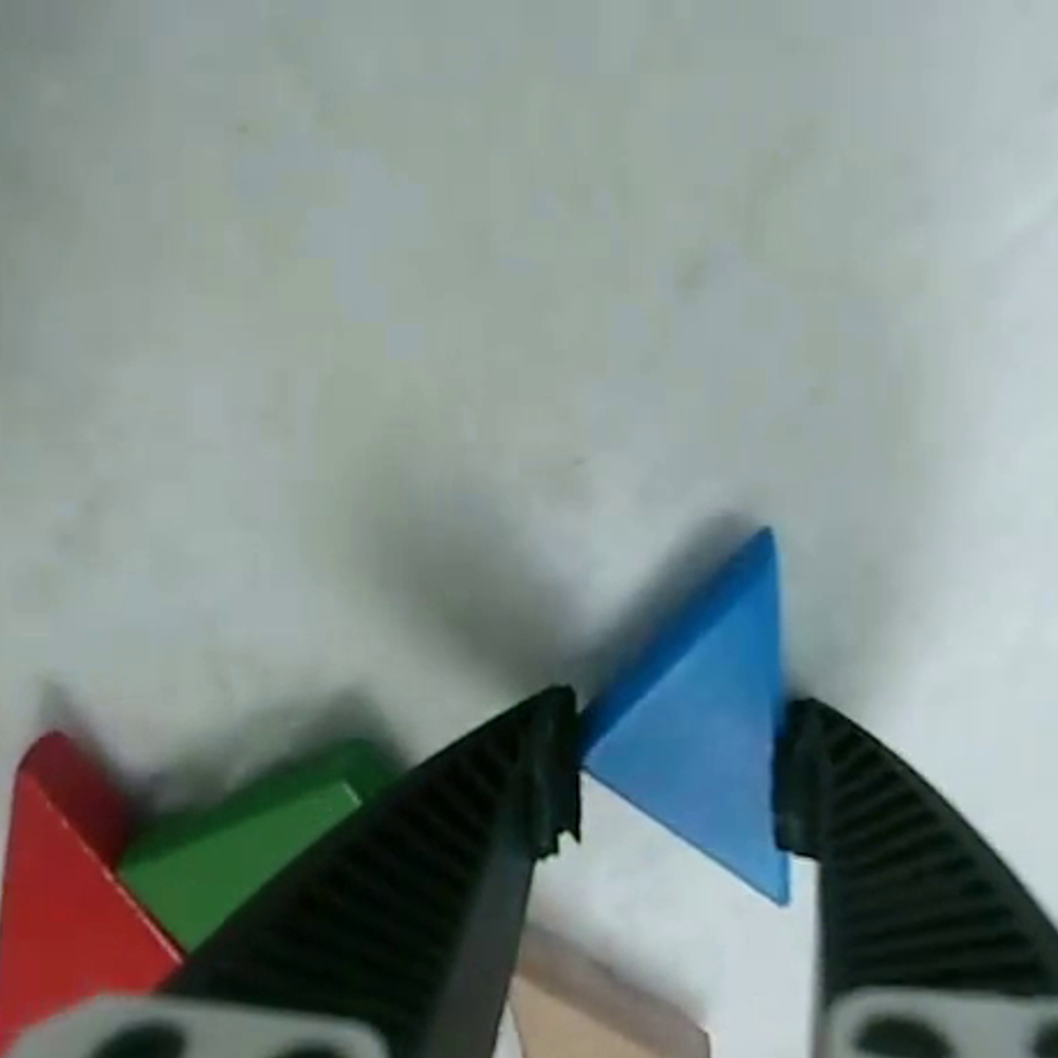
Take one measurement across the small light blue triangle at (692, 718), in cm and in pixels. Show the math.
Actual size ≈ 2.3 cm
Opposite edges: (581, 721), (781, 716)
Apparent size = √((781 − 581)² + (721 − 716)²) = 200 px
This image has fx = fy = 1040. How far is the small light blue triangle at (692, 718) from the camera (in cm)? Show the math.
Distance from the camera = focal length × actual size / apparent size = 1040 × 2.3 / 200 = 12.0 cm
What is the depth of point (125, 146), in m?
0.10
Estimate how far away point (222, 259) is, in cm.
10.2
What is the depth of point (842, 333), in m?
0.10
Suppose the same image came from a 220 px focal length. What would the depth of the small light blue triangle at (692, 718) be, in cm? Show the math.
Distance from the camera = focal length × actual size / apparent size = 220 × 2.3 / 200 = 2.5 cm
